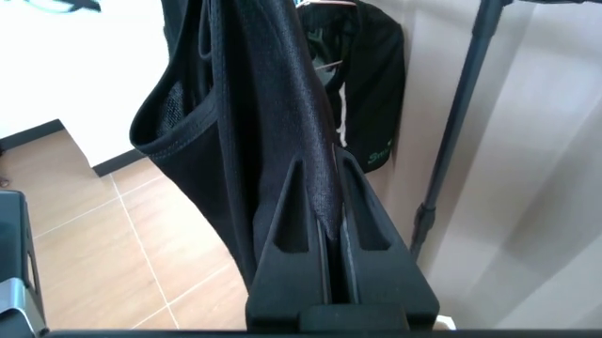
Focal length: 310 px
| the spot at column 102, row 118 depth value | 170 cm |
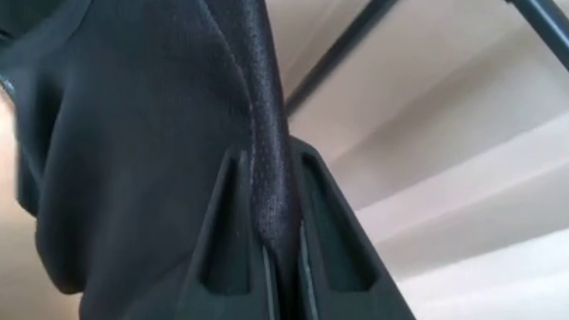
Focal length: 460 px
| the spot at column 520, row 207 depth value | 70 cm |
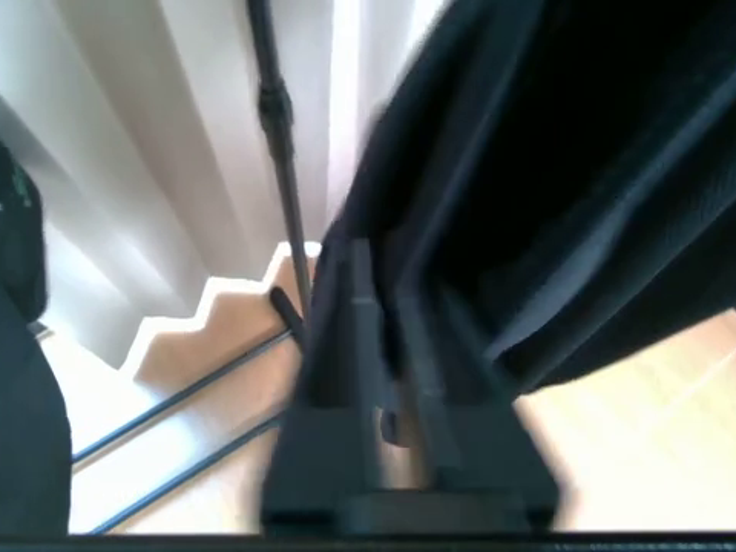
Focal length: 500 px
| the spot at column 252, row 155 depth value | 88 cm |
